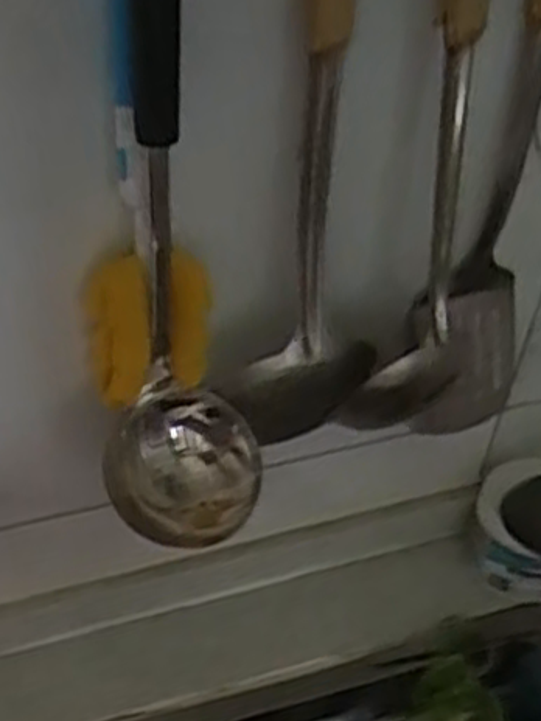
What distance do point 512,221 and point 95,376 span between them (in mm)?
254

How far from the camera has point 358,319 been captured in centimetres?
60.9

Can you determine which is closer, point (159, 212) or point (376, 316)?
point (159, 212)

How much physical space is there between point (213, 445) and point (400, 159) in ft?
0.57

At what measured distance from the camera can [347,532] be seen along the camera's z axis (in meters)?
0.74

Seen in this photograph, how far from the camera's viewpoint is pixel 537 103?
571 mm

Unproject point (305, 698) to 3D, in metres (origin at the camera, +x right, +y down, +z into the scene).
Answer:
(0.025, 0.222, 0.650)

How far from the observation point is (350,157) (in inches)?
20.91

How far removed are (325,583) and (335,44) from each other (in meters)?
0.39

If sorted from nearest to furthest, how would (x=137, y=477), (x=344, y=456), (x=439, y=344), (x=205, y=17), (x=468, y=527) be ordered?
(x=205, y=17), (x=137, y=477), (x=439, y=344), (x=344, y=456), (x=468, y=527)

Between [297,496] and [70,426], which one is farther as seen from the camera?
[297,496]

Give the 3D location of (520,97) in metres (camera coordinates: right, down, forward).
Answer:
(0.122, -0.127, 0.559)

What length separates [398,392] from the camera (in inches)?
22.86

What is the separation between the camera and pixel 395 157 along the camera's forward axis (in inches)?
21.76

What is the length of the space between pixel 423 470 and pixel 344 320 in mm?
167

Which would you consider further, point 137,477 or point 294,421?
point 294,421

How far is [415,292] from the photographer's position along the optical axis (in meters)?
0.62

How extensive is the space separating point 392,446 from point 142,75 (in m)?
0.33

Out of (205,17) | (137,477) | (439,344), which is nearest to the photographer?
(205,17)

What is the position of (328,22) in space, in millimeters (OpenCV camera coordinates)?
(23, -140, 473)

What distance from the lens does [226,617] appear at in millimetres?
697

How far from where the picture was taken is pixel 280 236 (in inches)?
21.14

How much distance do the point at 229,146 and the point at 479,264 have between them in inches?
7.98
